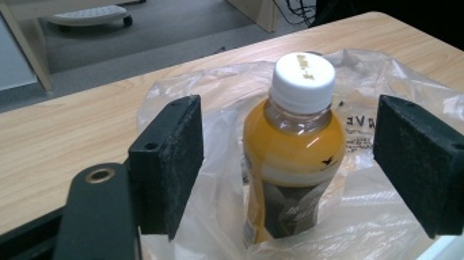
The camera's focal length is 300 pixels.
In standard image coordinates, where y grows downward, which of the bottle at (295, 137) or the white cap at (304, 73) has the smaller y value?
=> The white cap.
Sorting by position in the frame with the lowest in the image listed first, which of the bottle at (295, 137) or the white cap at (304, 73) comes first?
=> The bottle.
